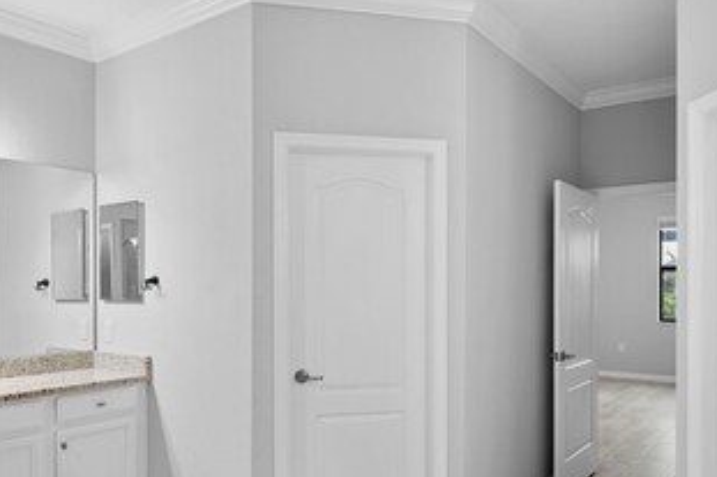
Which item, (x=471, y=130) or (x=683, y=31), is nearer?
(x=683, y=31)

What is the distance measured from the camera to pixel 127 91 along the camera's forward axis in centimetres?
359

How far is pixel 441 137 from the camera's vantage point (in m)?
3.01

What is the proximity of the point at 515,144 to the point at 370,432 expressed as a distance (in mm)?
1814

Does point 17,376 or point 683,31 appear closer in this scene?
point 683,31

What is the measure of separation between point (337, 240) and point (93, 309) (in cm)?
159

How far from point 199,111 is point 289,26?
63 cm

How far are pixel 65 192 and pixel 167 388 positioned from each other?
50.5 inches

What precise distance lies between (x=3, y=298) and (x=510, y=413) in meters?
2.82

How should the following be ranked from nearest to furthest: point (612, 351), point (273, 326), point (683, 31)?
point (683, 31) < point (273, 326) < point (612, 351)

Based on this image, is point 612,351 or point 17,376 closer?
point 17,376

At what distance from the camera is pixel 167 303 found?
329cm

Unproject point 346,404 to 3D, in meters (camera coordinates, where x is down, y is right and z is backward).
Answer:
(0.83, -0.03, -2.96)

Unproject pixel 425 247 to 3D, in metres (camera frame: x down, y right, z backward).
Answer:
(0.05, 0.36, -3.03)

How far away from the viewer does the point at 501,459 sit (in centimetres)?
322

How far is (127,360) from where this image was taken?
11.3 ft

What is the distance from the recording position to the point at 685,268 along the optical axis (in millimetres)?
2204

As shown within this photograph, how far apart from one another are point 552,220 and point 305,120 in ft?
5.78

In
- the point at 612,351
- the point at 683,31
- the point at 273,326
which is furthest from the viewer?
the point at 612,351

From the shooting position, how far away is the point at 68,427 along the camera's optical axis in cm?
307

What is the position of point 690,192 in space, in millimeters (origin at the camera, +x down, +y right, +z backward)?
(-178, 1300, -2191)

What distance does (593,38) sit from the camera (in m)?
3.42

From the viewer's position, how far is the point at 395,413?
2983 millimetres
